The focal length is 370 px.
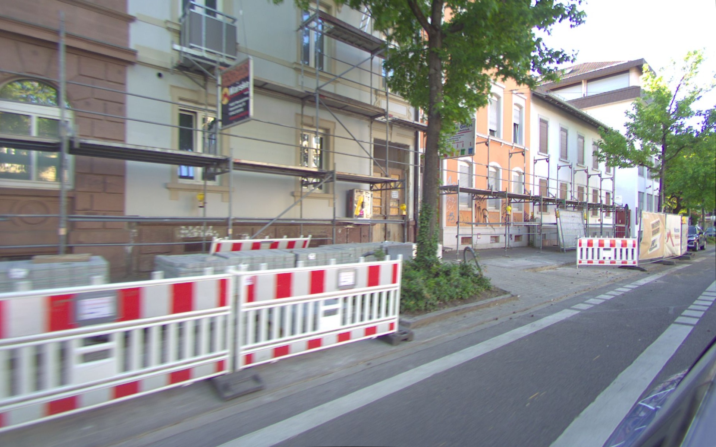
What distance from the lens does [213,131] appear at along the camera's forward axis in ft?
30.1

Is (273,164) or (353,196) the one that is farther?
(353,196)

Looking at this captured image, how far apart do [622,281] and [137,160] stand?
12.1 meters

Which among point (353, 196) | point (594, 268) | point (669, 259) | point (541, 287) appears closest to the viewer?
point (541, 287)

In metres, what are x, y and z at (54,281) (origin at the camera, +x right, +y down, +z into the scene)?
(-3.79, 0.76, 4.70)

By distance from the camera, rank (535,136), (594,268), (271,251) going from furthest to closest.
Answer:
(535,136)
(594,268)
(271,251)

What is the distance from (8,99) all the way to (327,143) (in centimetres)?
710

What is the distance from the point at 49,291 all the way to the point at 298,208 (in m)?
6.28

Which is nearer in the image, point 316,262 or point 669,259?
point 316,262

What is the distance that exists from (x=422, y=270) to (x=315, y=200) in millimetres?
4902

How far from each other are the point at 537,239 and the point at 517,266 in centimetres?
895

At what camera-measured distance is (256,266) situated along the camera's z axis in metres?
6.29

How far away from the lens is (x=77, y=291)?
485 cm

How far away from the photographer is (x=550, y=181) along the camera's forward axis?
68.7ft

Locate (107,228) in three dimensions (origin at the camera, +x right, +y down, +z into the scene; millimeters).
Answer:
(-5000, 188, 7540)

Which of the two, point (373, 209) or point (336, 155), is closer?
point (336, 155)

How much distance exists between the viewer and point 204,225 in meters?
8.36

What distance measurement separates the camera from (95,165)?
24.2 feet

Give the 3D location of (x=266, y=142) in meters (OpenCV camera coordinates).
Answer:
(-2.29, -1.94, 9.76)

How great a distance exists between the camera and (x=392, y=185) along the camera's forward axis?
11.0 m

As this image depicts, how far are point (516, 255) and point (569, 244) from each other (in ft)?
17.3

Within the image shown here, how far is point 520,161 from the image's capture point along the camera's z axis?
61.2 ft

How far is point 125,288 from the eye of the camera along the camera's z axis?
22.0ft
